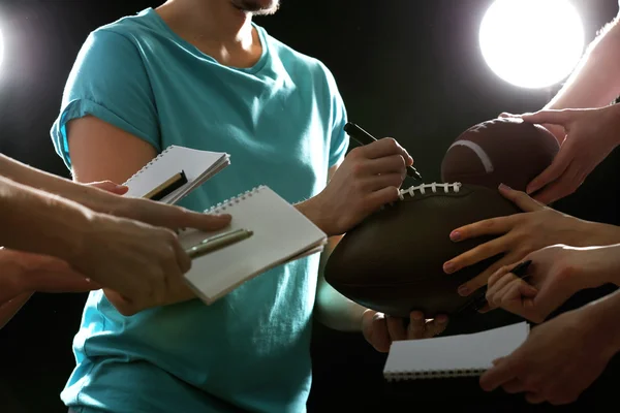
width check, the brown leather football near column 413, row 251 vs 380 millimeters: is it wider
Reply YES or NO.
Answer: NO.
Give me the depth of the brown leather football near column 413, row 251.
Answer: Looks like 152.7 centimeters.
